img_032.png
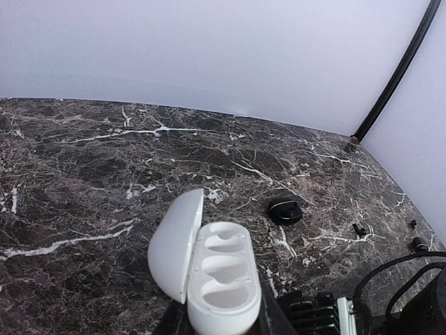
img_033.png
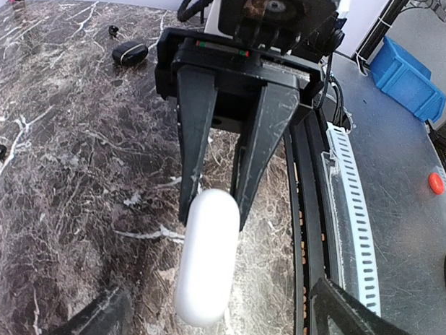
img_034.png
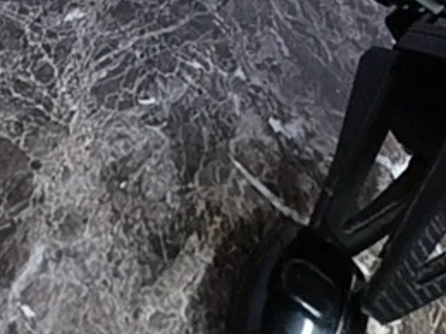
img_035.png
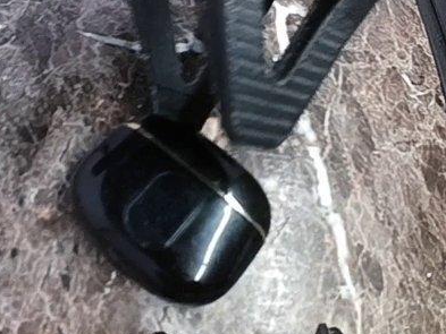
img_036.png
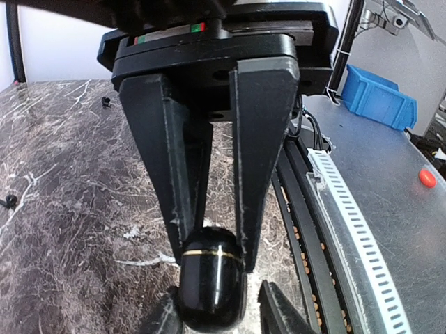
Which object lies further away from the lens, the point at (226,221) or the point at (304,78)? Looks like the point at (226,221).
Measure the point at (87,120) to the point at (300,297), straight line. 42.8 cm or so.
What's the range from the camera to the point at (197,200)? Roughly 10.4 cm.
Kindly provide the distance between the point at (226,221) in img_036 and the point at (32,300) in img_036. roughly 22.1 cm
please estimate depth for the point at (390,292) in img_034 Depth: 16.3 cm.
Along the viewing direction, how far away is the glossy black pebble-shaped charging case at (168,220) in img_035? Depth: 9.4 cm.
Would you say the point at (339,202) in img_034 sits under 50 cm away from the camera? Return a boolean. True
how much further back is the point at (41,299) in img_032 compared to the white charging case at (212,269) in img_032 Just about 7.5 cm.
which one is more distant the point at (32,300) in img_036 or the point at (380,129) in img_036 The point at (380,129) in img_036 lies farther out.
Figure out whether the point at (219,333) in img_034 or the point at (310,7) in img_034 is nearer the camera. The point at (219,333) in img_034 sits closer.
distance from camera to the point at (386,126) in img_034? I'd say 19.8 cm.
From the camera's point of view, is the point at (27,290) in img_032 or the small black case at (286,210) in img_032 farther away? The small black case at (286,210) in img_032 sits farther back.
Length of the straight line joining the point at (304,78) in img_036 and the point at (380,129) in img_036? 62.4 cm
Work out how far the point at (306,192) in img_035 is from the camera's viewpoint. That's 13.5 cm.
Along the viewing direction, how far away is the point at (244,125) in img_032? It's roughly 53.4 cm from the lens.
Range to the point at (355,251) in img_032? The camera is 34.2 cm from the point at (355,251) in img_032.
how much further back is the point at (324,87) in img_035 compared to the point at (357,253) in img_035 The point at (324,87) in img_035 is farther by 3.1 cm.
